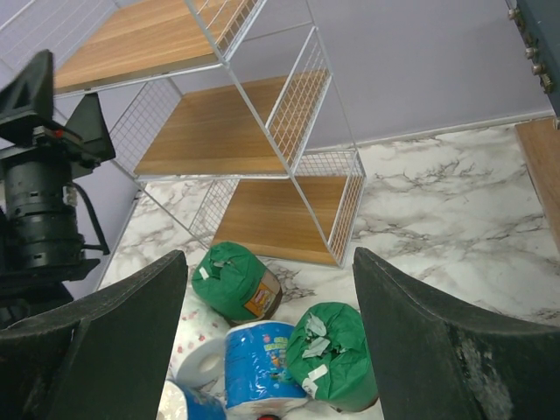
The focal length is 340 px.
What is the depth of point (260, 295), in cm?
54.8
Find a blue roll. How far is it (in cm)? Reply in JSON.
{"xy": [261, 387], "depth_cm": 42.7}
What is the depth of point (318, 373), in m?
0.394
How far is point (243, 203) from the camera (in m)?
0.757
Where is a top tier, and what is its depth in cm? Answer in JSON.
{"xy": [152, 37], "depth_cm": 37.4}
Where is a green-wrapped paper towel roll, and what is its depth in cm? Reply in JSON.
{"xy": [232, 280], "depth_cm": 51.4}
